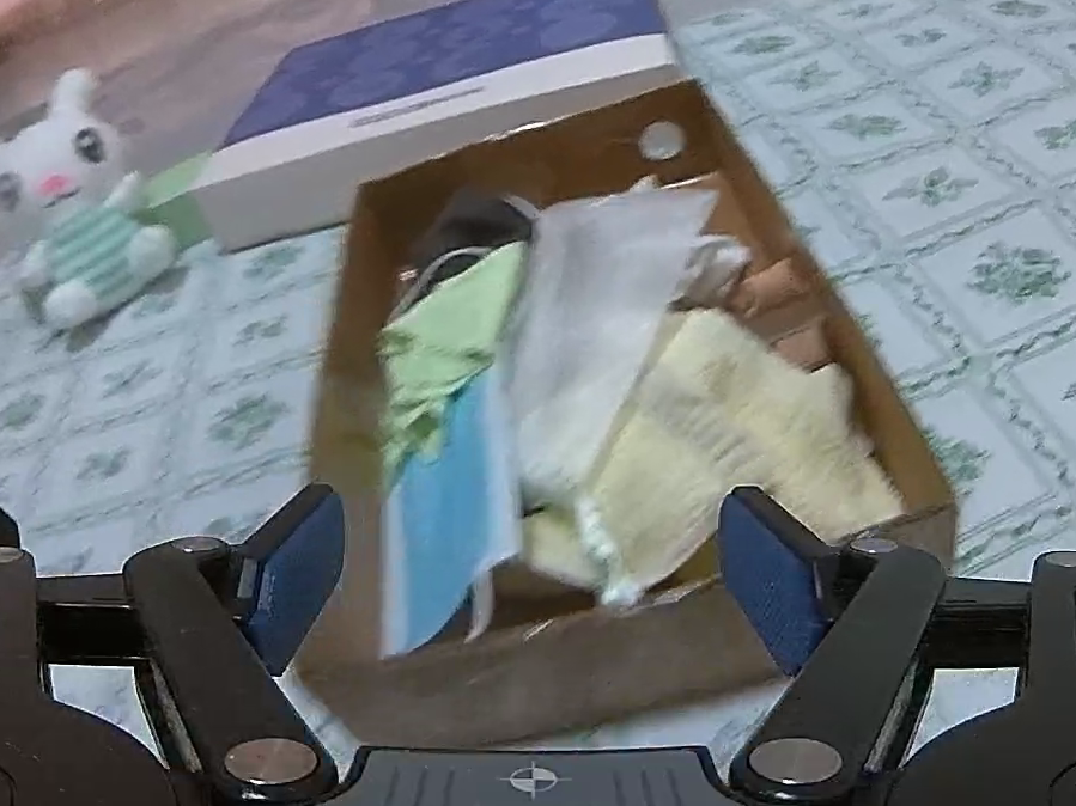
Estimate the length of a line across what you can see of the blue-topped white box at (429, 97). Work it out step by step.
Actual span: about 35.8 cm
Endpoints: (202, 172), (664, 20)
Span in pixels = sqrt((664 - 202)^2 + (172 - 20)^2) = 486 px
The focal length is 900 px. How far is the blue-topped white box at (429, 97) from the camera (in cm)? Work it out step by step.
Distance from the camera = focal length * actual span / span in pixels = 900 * 35.8 / 486 = 66.3 cm
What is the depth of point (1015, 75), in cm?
52.5
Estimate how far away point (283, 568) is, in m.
0.113
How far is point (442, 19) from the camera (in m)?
0.766
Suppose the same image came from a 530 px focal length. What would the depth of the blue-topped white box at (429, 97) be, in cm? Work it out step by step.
Distance from the camera = focal length * actual span / span in pixels = 530 * 35.8 / 486 = 39.0 cm
